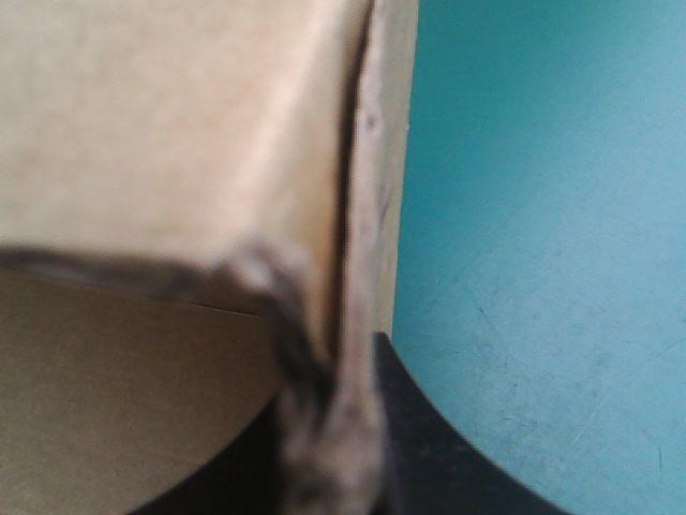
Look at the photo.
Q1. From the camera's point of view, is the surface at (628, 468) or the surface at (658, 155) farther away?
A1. surface at (658, 155)

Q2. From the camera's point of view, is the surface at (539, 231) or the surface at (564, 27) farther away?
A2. surface at (564, 27)

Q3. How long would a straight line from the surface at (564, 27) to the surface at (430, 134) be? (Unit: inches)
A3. 3.5

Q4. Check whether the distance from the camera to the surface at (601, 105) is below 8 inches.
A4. no

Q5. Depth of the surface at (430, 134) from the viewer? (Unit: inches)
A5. 10.3

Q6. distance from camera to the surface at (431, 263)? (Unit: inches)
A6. 9.2

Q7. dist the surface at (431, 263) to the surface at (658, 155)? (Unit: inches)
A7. 4.4

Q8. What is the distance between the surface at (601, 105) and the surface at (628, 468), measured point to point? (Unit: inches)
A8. 6.2

